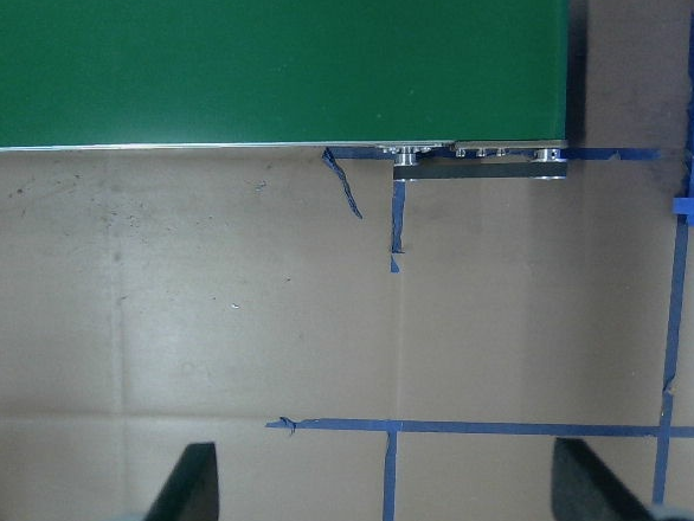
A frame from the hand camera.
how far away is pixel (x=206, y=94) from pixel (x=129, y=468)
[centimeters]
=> approximately 34.5 cm
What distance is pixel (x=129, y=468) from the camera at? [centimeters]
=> approximately 50.7 cm
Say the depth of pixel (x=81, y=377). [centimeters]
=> approximately 49.7 cm
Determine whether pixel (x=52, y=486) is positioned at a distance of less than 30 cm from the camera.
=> no
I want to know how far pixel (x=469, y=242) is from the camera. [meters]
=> approximately 0.472 m
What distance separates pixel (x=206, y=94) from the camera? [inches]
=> approximately 15.6 in
